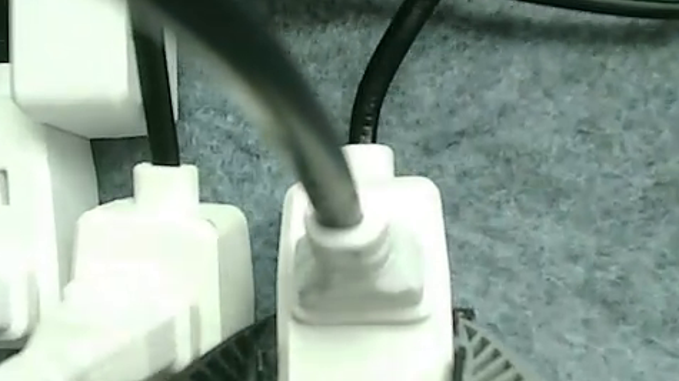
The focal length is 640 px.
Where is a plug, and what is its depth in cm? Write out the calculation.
Location: (365, 291)
Endpoints: (278, 306), (450, 306)
Span in the image = 450 - 278 = 172 px
True span ≈ 2.8 cm
Distance = focal length * true span / span in the image = 640 * 2.8 / 172 = 10.4 cm
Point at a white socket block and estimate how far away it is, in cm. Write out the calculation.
Location: (72, 47)
Endpoints: (12, 33), (129, 25)
Span in the image = sqrt((129 - 12)^2 + (33 - 25)^2) = 117 px
True span ≈ 2.1 cm
Distance = focal length * true span / span in the image = 640 * 2.1 / 117 = 11.5 cm
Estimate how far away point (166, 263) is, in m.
0.109
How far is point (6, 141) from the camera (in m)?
0.116
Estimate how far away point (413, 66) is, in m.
0.123
